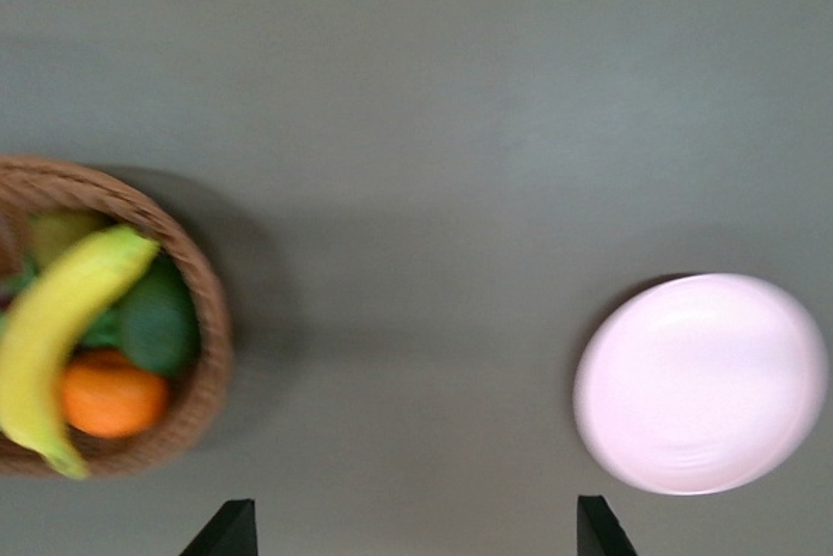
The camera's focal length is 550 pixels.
With the green avocado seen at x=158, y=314 and the basket seen at x=35, y=183 compared, the object at the smaller distance from the fingertips is the green avocado.
Vertical direction in the photo, the banana to the basket seen at x=35, y=183: up.
Best lateral move for the gripper to clear the banana: right.
